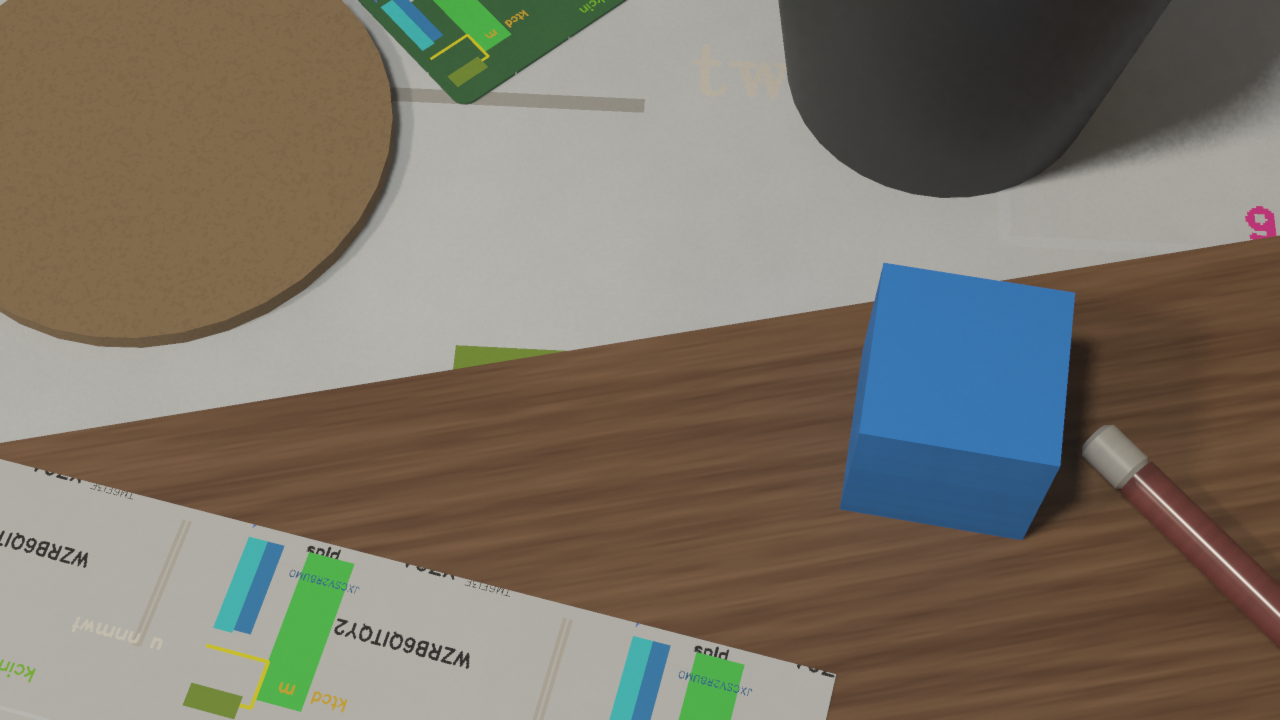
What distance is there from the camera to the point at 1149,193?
0.353 metres

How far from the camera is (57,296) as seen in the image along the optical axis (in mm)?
338

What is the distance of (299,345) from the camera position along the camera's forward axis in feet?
1.109

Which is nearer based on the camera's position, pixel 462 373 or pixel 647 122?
pixel 462 373

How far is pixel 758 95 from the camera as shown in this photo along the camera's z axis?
364 mm

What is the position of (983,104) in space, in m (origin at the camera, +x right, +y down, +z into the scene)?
(0.060, -0.045, 0.315)

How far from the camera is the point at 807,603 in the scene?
314 millimetres

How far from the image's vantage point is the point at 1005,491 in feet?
0.992

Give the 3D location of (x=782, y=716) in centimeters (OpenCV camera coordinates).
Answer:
(2.4, 6.1, 30.5)

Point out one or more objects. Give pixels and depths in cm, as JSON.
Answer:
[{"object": "cube", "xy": [959, 401], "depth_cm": 29.5}]

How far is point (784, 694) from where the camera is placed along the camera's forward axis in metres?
0.306

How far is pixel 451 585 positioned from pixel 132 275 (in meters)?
0.088

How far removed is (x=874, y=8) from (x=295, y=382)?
0.414 ft

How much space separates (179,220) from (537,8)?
0.086m

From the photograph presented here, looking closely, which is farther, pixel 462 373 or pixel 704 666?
pixel 462 373

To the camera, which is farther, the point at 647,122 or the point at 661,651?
the point at 647,122

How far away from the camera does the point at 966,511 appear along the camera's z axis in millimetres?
312

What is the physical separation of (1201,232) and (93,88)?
0.221 meters
